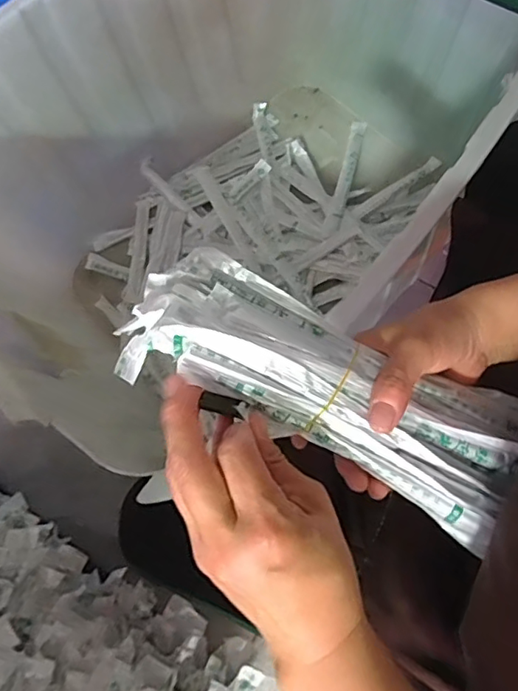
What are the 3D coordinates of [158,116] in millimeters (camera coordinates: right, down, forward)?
(-160, -375, 853)

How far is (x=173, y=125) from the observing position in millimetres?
887

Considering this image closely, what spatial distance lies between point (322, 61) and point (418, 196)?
1.013 feet

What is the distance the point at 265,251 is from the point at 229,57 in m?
0.340

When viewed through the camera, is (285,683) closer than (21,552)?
Yes

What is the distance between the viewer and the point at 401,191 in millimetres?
914

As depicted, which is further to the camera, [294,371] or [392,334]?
[392,334]

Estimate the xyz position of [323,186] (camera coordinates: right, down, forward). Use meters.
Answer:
(0.122, -0.298, 0.961)

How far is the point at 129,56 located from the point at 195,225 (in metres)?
0.284

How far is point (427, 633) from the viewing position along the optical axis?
384 mm

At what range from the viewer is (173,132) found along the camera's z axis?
897 mm

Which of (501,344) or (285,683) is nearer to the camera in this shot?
(285,683)

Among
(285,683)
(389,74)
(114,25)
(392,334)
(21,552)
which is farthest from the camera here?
(389,74)

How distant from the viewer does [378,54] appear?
32.76 inches

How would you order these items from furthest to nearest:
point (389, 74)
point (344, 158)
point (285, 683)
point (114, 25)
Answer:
1. point (344, 158)
2. point (389, 74)
3. point (114, 25)
4. point (285, 683)

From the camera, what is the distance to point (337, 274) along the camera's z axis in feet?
2.914

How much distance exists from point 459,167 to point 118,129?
0.547 meters

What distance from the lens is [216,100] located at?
3.025 ft

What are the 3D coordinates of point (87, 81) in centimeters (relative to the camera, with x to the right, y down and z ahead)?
(-23.1, -36.4, 72.3)

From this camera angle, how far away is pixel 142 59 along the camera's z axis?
75.3 cm

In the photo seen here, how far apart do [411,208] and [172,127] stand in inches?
16.99

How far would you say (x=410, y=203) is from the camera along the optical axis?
907 millimetres

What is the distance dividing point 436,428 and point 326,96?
868 mm
